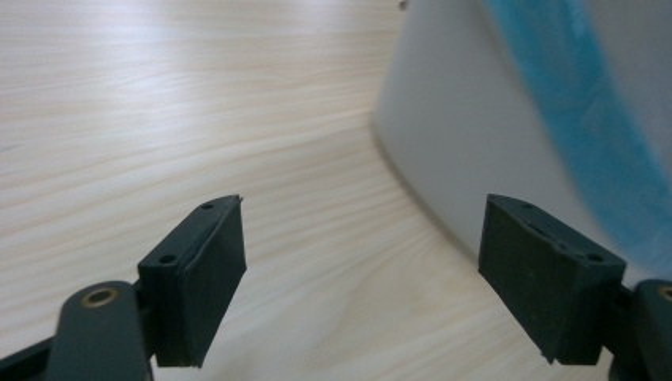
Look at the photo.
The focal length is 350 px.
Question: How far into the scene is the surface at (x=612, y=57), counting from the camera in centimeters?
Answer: The camera is 10.2 centimeters from the surface at (x=612, y=57).

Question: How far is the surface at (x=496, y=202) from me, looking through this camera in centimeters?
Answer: Looks like 9.2 centimeters.

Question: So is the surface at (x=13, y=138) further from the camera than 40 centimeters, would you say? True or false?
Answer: false

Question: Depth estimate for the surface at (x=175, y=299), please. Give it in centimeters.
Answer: Its depth is about 6.6 centimeters.

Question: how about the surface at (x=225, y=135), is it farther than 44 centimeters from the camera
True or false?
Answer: false

